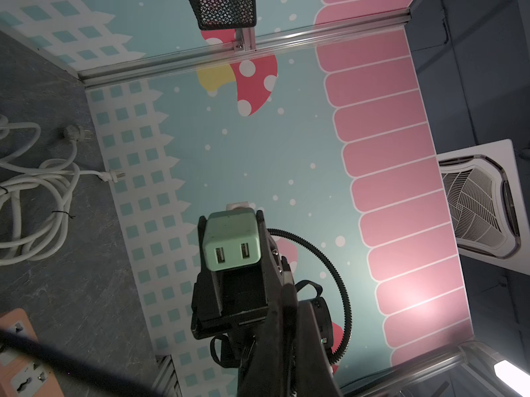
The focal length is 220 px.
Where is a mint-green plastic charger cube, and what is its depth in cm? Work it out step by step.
Position in the image: (232, 233)
Edge pixels: (225, 211), (235, 267)
Size in the image = sqrt((235 - 225)**2 + (267 - 211)**2) = 57 px
Actual size ~ 4.8 cm
Distance = focal length * actual size / size in the image = 220 * 4.8 / 57 = 18.5 cm
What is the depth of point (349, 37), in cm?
68.7
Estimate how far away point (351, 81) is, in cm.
68.7
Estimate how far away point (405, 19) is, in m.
0.686
